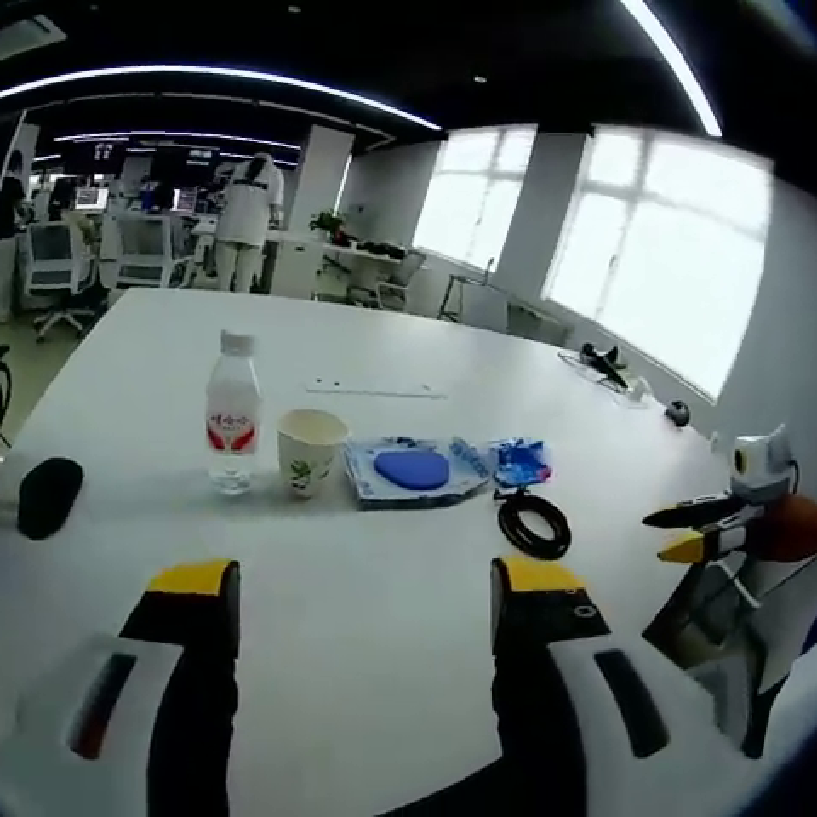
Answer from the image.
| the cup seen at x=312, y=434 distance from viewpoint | 37.3 centimeters |
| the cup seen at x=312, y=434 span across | 6.3 centimeters |
